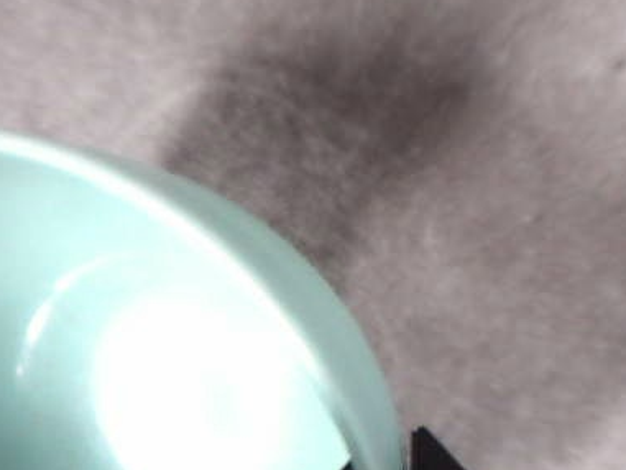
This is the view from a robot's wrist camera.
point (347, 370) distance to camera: 0.097 m
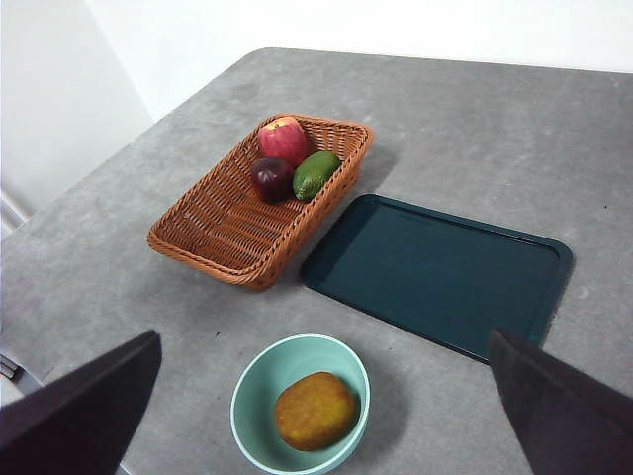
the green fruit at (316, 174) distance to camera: 0.578 m
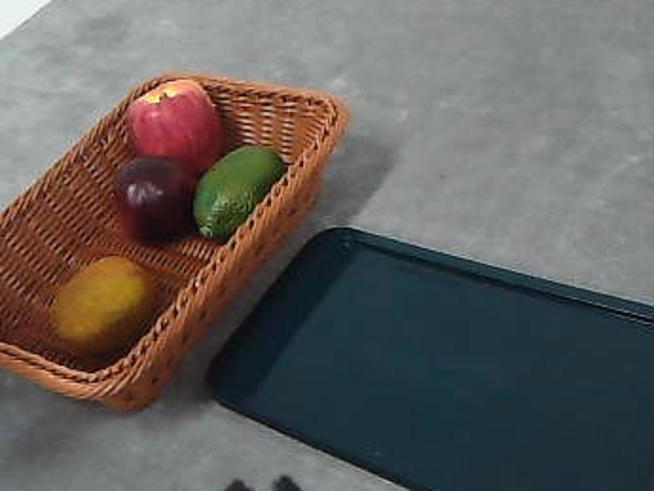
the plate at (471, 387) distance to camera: 0.493 m
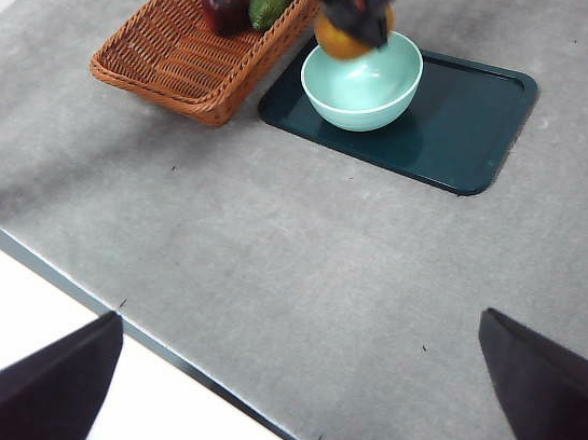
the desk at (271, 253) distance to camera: 0.454 m
